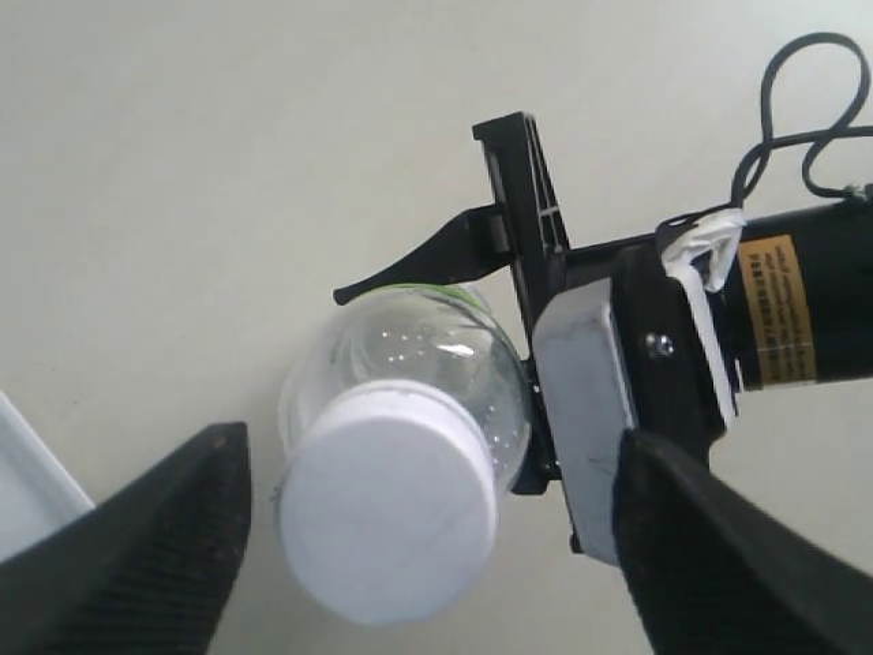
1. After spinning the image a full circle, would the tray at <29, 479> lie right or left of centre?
left
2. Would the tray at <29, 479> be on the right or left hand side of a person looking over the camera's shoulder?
left
